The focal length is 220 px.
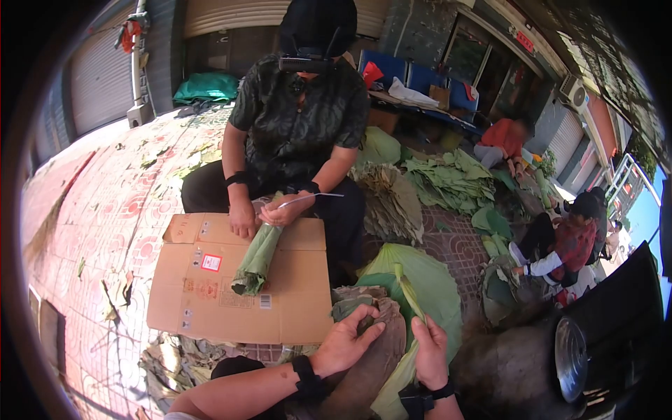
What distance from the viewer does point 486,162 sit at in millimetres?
1326

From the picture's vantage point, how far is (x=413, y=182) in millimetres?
1390

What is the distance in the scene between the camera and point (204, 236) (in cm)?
52.6

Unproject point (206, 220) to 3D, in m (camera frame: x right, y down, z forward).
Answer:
(-0.442, -0.020, 0.555)

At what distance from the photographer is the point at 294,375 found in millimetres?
220

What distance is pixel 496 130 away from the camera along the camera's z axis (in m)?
1.298

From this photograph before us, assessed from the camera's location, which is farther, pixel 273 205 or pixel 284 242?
pixel 284 242

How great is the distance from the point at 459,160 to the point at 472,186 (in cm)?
18.4

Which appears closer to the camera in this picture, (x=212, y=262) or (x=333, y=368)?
(x=333, y=368)

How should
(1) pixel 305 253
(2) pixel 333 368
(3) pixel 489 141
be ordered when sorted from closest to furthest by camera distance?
(2) pixel 333 368, (1) pixel 305 253, (3) pixel 489 141

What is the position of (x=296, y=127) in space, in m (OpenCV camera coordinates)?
(-0.148, -0.274, 0.535)

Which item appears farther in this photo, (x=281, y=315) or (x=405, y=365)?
(x=281, y=315)

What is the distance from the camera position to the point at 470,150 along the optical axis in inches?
66.85

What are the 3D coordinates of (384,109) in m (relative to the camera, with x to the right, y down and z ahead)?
(0.276, -0.951, 1.536)

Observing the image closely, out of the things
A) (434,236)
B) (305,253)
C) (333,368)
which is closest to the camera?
(333,368)

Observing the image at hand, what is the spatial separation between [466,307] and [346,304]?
746 millimetres

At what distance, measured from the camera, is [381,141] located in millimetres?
1439

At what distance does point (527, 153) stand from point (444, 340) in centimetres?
241.9

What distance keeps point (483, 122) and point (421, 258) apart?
5.759 ft

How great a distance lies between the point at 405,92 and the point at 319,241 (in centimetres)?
156.8

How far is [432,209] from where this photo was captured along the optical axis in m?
1.265

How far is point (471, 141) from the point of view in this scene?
67.42 inches

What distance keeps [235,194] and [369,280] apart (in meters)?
0.394
